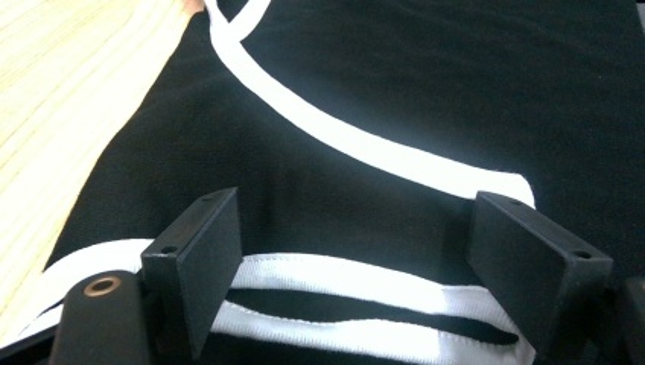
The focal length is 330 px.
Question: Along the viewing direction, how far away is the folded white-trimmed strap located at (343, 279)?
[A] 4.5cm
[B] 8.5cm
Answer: B

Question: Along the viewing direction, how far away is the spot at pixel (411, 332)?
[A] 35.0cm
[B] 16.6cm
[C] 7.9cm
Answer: C

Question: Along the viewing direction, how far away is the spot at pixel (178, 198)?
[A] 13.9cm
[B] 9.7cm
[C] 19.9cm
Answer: B

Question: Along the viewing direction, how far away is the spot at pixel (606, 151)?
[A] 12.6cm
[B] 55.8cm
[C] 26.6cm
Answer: A

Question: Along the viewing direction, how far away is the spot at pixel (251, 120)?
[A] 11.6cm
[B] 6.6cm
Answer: A

